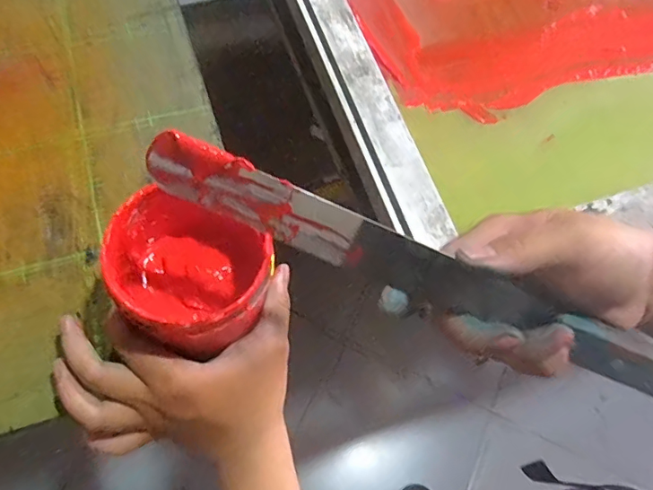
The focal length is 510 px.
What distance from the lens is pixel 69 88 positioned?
397 mm

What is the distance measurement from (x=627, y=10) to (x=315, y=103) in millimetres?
309

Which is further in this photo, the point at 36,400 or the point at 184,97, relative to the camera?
the point at 184,97

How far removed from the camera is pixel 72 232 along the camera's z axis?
1.115 ft

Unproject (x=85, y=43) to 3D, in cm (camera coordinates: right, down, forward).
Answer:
(-20.5, -17.1, 42.1)

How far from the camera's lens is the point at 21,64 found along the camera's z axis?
402 millimetres

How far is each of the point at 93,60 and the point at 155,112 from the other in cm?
8.1

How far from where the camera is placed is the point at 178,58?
1.375 feet

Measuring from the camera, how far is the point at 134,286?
0.986ft

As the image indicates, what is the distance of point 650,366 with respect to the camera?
9.97 inches

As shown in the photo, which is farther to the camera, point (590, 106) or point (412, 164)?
point (590, 106)

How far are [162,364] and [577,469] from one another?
3.966ft

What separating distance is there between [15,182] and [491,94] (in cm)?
37.2

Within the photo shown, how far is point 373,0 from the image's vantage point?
43.5cm

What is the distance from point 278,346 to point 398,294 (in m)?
0.08

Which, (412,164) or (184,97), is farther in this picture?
(184,97)

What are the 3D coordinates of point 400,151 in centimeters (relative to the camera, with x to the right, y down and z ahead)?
(5.2, -6.7, 36.3)

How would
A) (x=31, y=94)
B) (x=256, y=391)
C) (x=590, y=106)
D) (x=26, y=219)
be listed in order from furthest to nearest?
(x=590, y=106) → (x=31, y=94) → (x=26, y=219) → (x=256, y=391)

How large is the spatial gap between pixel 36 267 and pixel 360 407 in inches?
40.86

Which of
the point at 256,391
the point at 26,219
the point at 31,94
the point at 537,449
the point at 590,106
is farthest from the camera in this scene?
the point at 537,449

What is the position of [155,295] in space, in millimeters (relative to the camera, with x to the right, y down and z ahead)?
(-104, 31, 304)

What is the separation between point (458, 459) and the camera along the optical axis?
4.029 feet

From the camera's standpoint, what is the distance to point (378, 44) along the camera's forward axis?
42.9 cm
